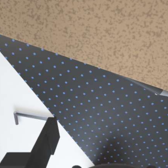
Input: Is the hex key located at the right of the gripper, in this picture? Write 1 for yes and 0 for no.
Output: 0
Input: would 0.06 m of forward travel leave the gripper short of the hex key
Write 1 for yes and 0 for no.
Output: 1
